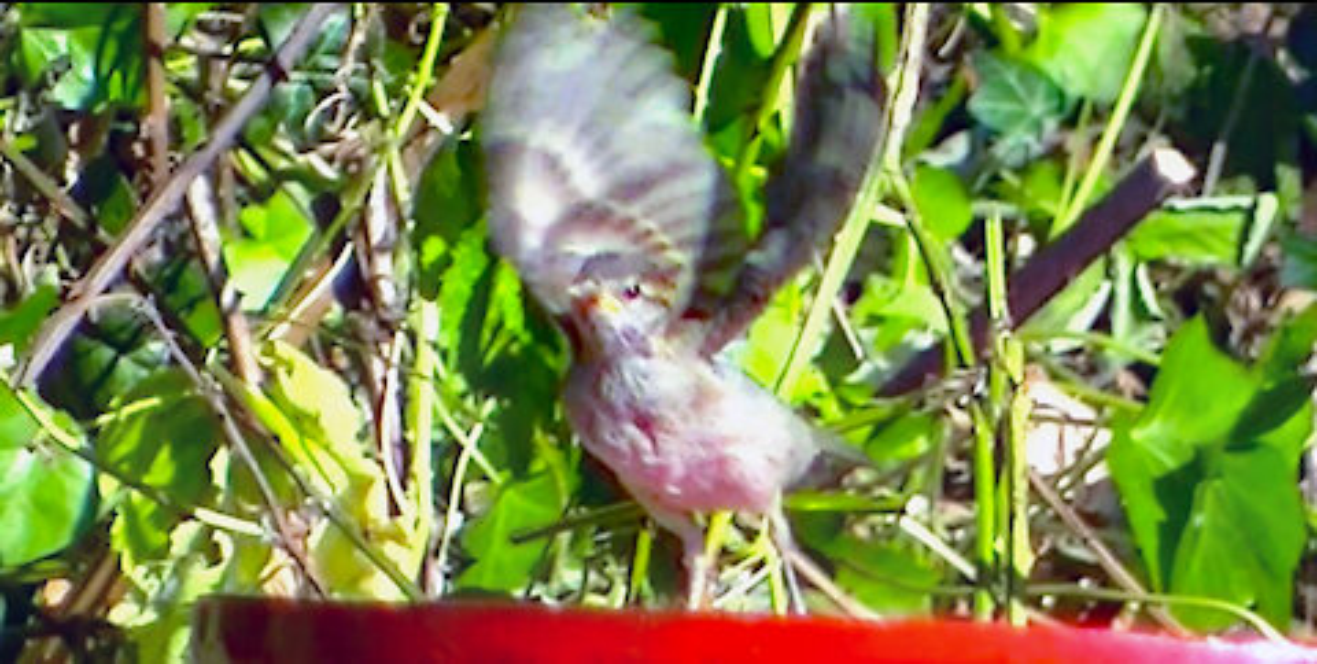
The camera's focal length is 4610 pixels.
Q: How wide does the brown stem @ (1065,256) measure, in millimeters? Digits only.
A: 12
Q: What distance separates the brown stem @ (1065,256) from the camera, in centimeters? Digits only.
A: 138.8
